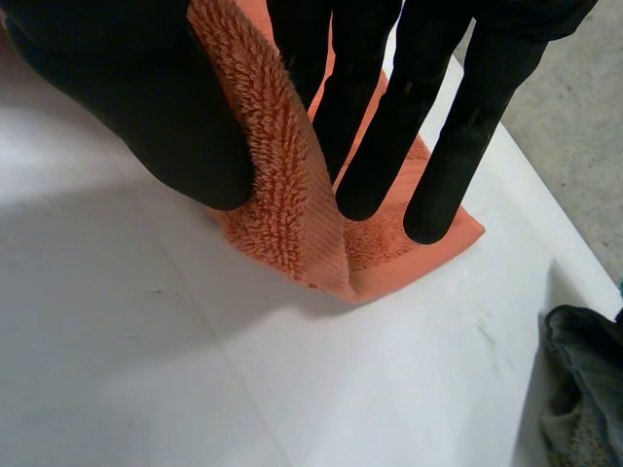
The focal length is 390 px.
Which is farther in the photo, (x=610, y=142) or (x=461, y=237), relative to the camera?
(x=610, y=142)

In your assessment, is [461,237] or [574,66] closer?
[461,237]

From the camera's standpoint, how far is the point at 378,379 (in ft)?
0.538

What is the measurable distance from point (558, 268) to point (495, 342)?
0.623 feet

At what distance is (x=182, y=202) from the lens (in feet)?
0.476

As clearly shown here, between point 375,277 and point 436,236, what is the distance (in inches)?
2.56

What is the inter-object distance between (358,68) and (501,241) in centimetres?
24.2

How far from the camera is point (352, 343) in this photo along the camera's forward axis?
6.50 inches

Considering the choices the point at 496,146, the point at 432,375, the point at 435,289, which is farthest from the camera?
the point at 496,146

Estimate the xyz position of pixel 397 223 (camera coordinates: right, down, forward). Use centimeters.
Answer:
(5.1, -0.4, 21.8)

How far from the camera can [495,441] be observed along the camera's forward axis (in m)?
0.193

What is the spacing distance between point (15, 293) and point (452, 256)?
218 mm

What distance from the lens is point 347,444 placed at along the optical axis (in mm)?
140

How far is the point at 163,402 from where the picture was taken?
110mm

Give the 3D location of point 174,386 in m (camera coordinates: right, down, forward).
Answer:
(-0.040, 0.047, 0.114)

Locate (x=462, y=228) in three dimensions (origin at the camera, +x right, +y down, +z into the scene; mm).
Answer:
(106, -1, 263)

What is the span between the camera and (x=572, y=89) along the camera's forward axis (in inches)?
18.40

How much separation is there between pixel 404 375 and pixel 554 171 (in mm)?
463

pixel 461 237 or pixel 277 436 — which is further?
pixel 461 237

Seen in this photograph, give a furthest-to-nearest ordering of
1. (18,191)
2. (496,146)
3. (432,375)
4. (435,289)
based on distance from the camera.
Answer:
1. (496,146)
2. (435,289)
3. (432,375)
4. (18,191)

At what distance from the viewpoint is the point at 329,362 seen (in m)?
0.153

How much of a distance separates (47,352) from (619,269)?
23.53 inches

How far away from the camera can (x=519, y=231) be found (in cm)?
35.5
